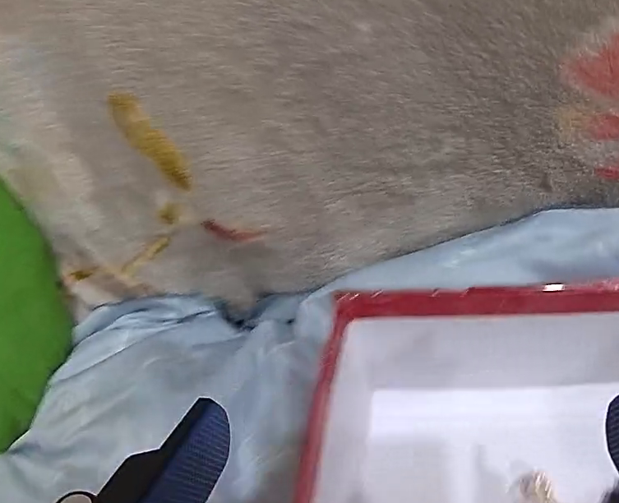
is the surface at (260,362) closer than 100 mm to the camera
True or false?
False.
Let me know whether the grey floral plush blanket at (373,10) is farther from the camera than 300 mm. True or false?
False.
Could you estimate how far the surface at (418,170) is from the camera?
266 mm.
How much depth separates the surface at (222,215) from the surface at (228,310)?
83 mm.
